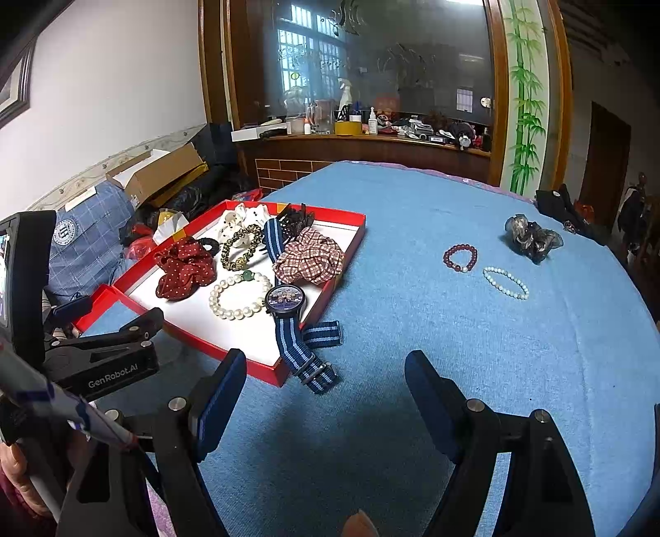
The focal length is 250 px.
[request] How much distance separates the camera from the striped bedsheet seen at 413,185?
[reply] The camera can't see the striped bedsheet from here.
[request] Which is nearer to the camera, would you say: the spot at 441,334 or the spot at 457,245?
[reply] Going with the spot at 441,334.
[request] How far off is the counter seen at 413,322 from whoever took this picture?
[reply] Close to 23.1 cm.
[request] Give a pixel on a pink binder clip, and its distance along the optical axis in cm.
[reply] I don't see the pink binder clip anywhere in the frame.
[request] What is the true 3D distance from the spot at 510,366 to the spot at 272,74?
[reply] I'd say 157.3 cm.
